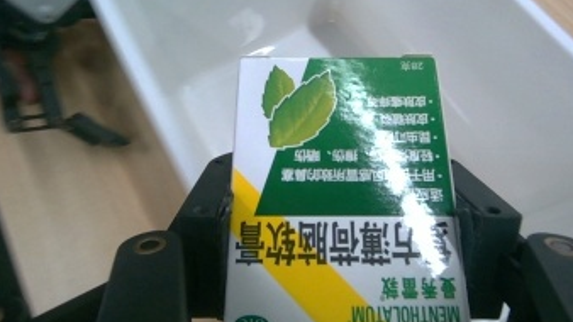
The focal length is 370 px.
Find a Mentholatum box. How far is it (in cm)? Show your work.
Location: (346, 280)
Edge pixels: (234, 202), (453, 202)
Apparent size = 453 - 234 = 219 px
True size ≈ 4.5 cm
Distance from the camera = focal length × true size / apparent size = 370 × 4.5 / 219 = 7.6 cm
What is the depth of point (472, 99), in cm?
25.0
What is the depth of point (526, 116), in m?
0.221
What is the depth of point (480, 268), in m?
0.071
